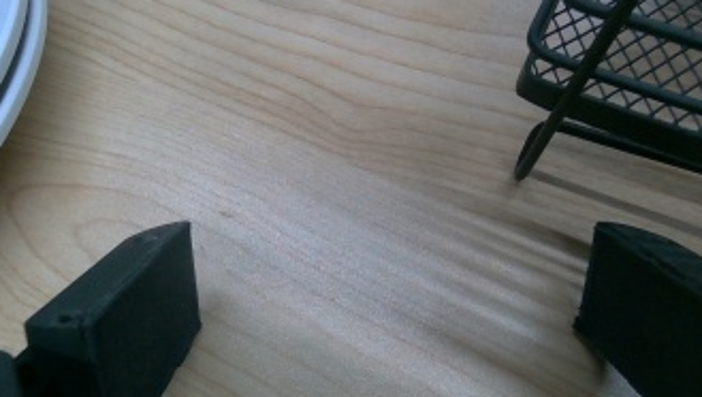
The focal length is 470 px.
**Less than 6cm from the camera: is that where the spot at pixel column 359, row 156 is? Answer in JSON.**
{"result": false}

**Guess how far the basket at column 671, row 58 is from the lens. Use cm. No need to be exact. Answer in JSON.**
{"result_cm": 14}

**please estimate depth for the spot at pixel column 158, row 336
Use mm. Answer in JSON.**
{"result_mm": 72}

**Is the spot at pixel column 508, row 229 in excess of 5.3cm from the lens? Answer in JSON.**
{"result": true}

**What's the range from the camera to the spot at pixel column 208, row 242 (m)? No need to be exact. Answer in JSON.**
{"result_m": 0.11}

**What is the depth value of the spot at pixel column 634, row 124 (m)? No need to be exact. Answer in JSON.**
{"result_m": 0.09}

